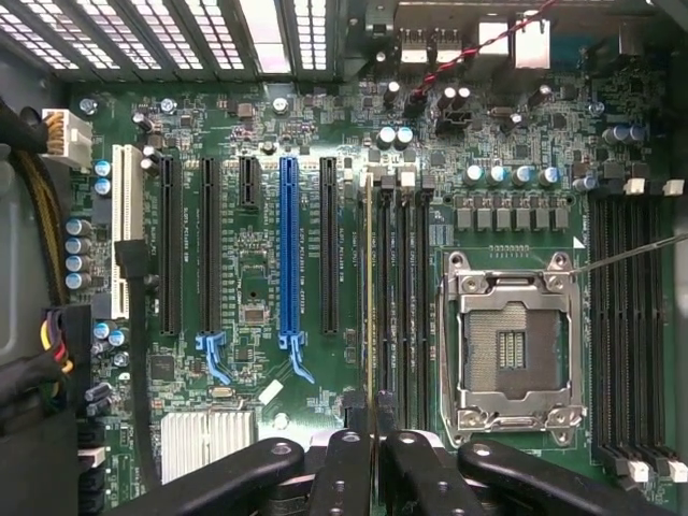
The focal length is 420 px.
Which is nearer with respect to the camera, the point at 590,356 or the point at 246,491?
the point at 246,491

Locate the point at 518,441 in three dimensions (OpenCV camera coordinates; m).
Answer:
(0.093, 0.094, 0.222)

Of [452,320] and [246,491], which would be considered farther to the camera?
[452,320]

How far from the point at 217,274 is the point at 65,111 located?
0.10m

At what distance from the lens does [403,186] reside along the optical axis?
20.5 cm

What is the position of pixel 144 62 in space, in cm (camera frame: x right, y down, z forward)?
(-9.6, -9.7, 20.3)

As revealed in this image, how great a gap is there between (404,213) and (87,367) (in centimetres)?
18.1

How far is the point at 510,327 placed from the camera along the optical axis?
22.1 cm

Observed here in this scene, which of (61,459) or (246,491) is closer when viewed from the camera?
(246,491)

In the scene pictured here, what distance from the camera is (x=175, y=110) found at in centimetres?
22.1

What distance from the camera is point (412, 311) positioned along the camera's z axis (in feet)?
0.72

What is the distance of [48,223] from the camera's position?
0.668 ft

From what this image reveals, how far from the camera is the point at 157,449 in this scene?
0.709ft

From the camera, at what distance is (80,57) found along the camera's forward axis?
0.644ft

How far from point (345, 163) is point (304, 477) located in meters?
0.16

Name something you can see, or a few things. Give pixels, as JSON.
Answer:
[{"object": "ram", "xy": [370, 300]}]

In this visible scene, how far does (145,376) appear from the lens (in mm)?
211

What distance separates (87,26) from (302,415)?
201 mm
